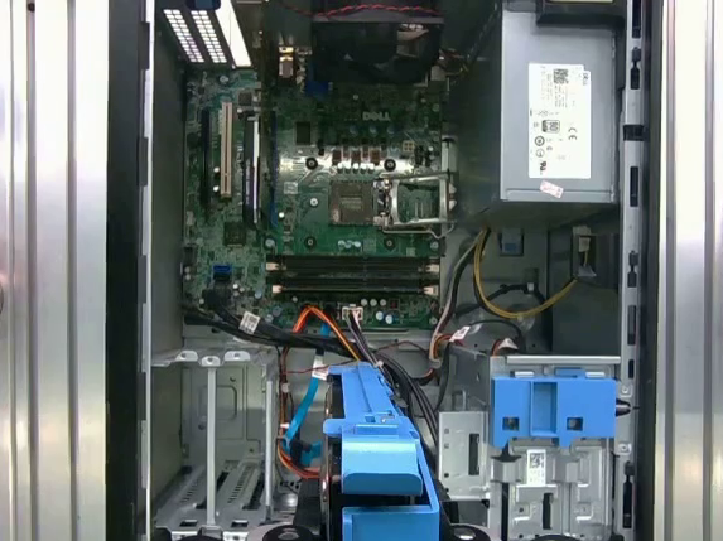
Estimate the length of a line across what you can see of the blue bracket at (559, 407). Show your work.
True size: about 8.1 cm
Endpoints: (492, 407), (615, 407)
Size in pixels = 615 - 492 = 123 px
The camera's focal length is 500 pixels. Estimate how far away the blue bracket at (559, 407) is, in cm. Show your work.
Distance from the camera = focal length * true size / size in pixels = 500 * 8.1 / 123 = 32.9 cm
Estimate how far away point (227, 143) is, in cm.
46.0
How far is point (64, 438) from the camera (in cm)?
49.3
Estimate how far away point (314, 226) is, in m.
0.476
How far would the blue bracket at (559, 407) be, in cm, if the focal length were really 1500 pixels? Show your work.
Distance from the camera = focal length * true size / size in pixels = 1500 * 8.1 / 123 = 98.8 cm
